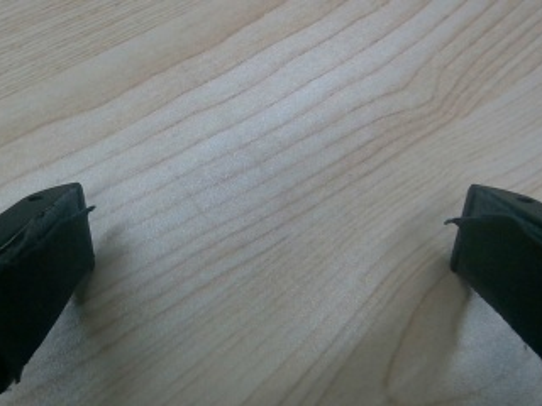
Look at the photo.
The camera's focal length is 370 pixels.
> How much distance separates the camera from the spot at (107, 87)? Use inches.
Looking through the camera, the spot at (107, 87) is about 4.4in away.
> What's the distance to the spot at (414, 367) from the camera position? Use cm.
Relative to the camera, the spot at (414, 367) sits at a depth of 9.2cm.
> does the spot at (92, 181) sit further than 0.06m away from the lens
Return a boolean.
true
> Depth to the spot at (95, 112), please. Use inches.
The spot at (95, 112) sits 4.3in from the camera.
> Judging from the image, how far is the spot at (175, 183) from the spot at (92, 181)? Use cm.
The distance separating the spot at (175, 183) and the spot at (92, 181) is roughly 2.4cm.
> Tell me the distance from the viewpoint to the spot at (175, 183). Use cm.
The camera sees the spot at (175, 183) at a depth of 10.4cm.
